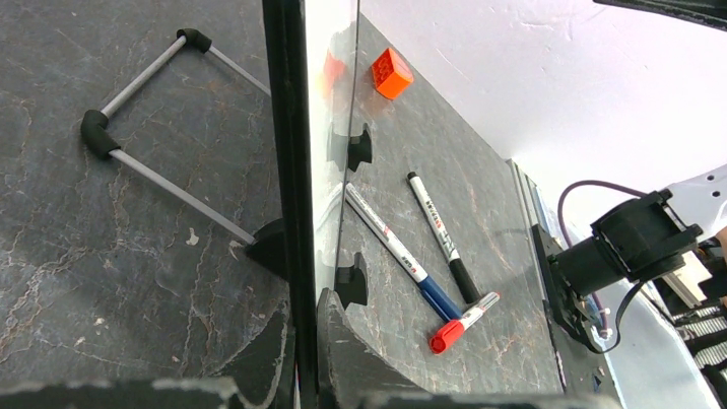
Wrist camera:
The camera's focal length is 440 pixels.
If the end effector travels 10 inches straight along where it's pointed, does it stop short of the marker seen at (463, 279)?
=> no
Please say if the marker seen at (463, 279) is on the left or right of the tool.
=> right
